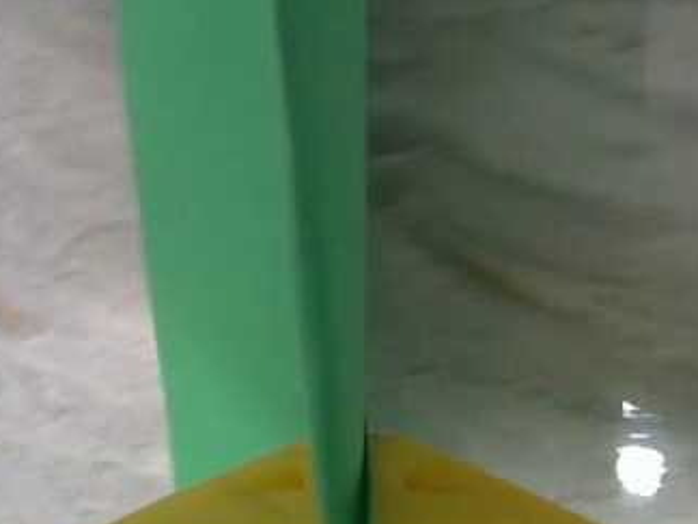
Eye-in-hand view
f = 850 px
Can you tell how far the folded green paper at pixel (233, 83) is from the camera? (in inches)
About 4.7 in.
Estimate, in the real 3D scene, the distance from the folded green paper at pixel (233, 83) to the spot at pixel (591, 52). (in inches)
About 2.0 in.
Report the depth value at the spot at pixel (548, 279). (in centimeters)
About 10.7 cm.
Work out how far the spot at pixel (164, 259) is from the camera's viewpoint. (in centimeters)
About 13.5 cm.
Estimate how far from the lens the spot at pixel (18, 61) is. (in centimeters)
About 13.5 cm.
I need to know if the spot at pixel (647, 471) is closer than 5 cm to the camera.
No.
